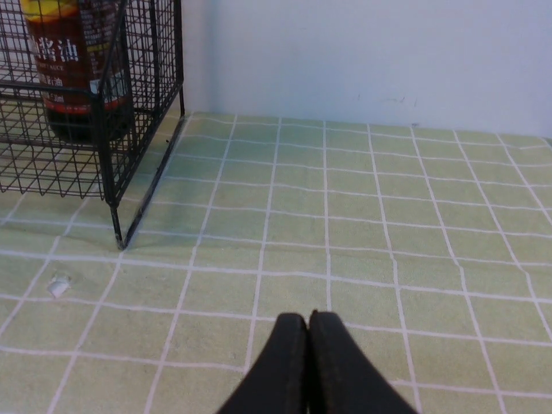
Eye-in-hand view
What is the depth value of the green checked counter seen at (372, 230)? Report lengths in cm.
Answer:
Depth: 42 cm.
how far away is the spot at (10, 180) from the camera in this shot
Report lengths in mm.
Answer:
Close to 458 mm.
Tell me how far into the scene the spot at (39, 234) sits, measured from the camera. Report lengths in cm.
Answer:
Approximately 40 cm.
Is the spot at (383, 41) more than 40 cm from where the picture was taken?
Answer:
yes
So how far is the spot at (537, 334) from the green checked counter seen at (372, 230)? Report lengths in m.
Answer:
About 0.14 m apart.
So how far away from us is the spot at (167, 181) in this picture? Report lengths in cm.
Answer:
Approximately 47 cm.
